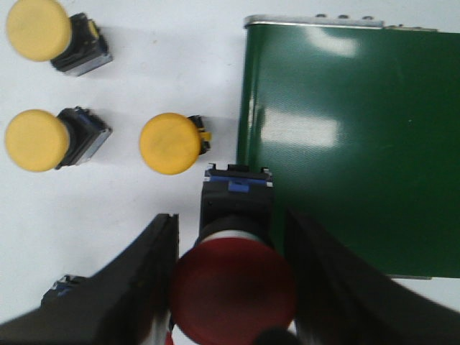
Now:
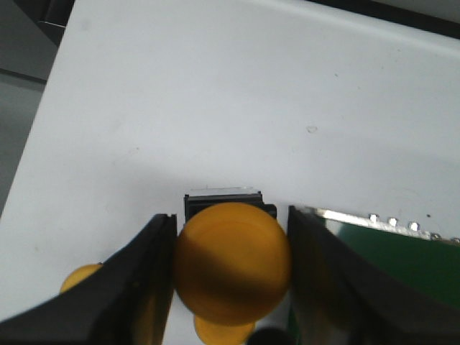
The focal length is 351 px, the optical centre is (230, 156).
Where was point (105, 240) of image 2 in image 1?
[64, 100]
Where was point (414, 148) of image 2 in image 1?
out of view
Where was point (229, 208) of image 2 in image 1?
moved
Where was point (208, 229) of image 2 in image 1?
moved
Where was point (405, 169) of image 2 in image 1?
out of view
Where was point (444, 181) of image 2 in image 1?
out of view
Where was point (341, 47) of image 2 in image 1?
out of view
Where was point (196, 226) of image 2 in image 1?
moved
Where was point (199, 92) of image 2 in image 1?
out of view
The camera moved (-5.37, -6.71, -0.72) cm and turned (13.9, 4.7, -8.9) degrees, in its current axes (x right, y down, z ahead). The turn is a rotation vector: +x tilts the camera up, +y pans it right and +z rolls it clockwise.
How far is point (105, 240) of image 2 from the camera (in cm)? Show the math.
In image 1: (64, 100)
Lens distortion: small
Corrected for the turn = (64, 100) rotated by (-13.9, -4.7, 8.9) degrees = (35, 157)
Disparity in y = 157 − 240 = -83 px
Pixels from centre = 157 − 156 = 1 px
Depth = (focal length × move down − pixels from centre × move ahead) / disparity = (351 × (-6.71) − 1 × (-0.72)) / (-83) = (-2355.21 − (-0.72)) / (-83) = -2354.49 / (-83) = 28.4 cm
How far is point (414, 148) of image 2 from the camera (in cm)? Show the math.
In image 1: out of view, so can't triangulate
Depth ≈ 31.7 cm
